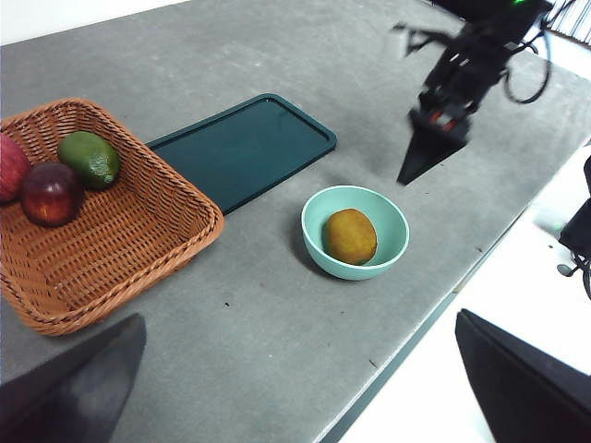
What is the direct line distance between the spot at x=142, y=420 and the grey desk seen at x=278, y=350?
It comes to 13.1 centimetres.

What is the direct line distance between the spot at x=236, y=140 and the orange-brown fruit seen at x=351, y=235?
It comes to 24.8 centimetres.

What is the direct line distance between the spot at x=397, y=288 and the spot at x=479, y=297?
It comes to 9.7 centimetres.

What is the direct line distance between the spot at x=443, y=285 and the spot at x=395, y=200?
It comes to 13.9 centimetres.

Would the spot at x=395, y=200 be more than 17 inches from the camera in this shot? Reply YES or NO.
YES

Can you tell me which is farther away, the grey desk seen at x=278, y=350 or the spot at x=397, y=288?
The spot at x=397, y=288 is the more distant one.

